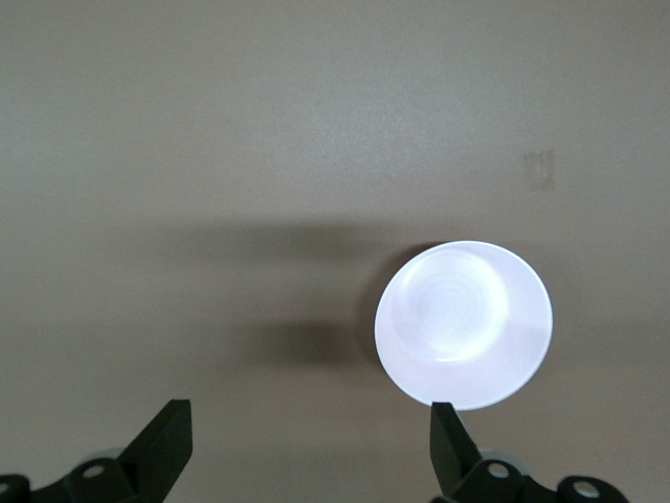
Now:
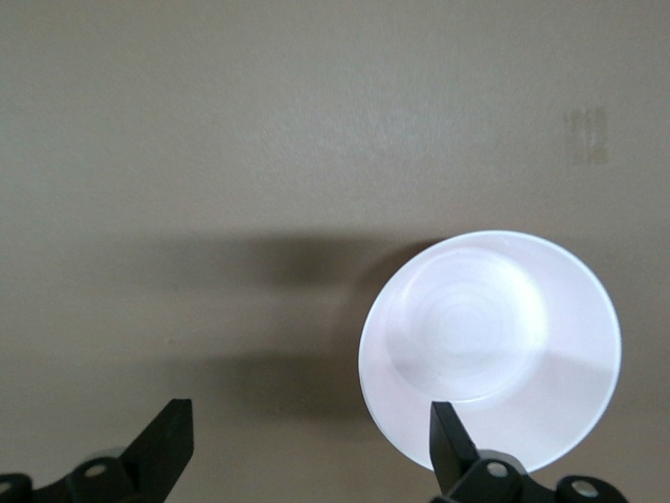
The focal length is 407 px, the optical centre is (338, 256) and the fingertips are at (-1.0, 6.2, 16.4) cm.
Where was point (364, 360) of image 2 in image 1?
[378, 328]
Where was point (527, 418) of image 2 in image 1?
[491, 369]
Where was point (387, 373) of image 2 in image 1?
[393, 338]
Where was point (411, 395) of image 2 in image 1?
[410, 354]
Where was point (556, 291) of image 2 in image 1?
[513, 282]
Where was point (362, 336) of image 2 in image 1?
[377, 312]
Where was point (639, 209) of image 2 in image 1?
[576, 224]
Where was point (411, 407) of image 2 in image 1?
[410, 363]
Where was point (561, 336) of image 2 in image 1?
[517, 314]
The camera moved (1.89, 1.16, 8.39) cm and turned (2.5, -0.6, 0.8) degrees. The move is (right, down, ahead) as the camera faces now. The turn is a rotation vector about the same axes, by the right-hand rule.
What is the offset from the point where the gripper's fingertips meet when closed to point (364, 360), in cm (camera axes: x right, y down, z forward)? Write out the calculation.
In image 1: (378, 328)
Lens distortion: small
With the camera's turn undone = (378, 328) rotated by (-2.5, 0.6, -0.8) degrees = (384, 346)
Disparity in x = 384 - 364 = 20 px
Pixels from centre = 384 - 338 = 46 px
Depth = (focal length × move right - pixels from centre × move ahead) / disparity = (407 × 1.89 - 46 × 8.39) / 20 = (769.23 - 385.94) / 20 = 383.29 / 20 = 19.2 cm
Right of the camera = (x - centre x) × depth / focal length = (364 - 338) × 19.2 / 407 = 1.2 cm
Down from the camera = (y - centre y) × depth / focal length = (360 - 256) × 19.2 / 407 = 4.9 cm
From the fingertips = (right, down, depth) - fingertips = (1.2, 4.9, 19.2) - (-1.0, 6.2, 16.4) = (2.2, -1.3, 2.8) cm
Between the fingers? no
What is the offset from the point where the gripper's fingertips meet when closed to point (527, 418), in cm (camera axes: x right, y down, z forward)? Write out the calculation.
In image 1: (491, 369)
Lens distortion: small
With the camera's turn undone = (491, 369) rotated by (-2.5, 0.6, -0.8) degrees = (500, 387)
Disparity in y = 387 - 418 = -31 px
Pixels from centre = 387 - 256 = 131 px
Depth = (focal length × move down - pixels from centre × move ahead) / disparity = (407 × 1.16 - 131 × 8.39) / (-31) = (472.12 - 1099.09) / (-31) = -626.97 / (-31) = 20.2 cm
Right of the camera = (x - centre x) × depth / focal length = (527 - 338) × 20.2 / 407 = 9.4 cm
Down from the camera = (y - centre y) × depth / focal length = (418 - 256) × 20.2 / 407 = 8.0 cm
From the fingertips = (right, down, depth) - fingertips = (9.4, 8.0, 20.2) - (-1.0, 6.2, 16.4) = (10.4, 1.8, 3.8) cm
Between the fingers? no
